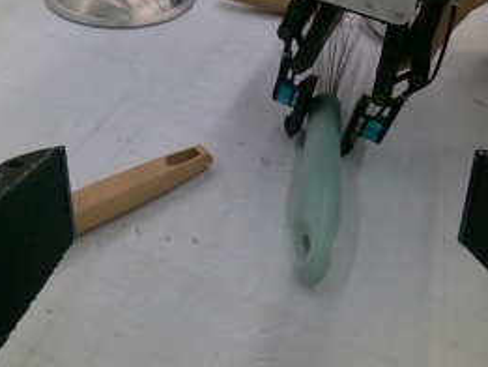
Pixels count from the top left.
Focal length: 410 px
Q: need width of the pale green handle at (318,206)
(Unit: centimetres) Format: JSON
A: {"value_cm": 2.4}
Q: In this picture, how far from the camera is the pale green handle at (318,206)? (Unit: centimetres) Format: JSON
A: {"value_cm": 21.6}
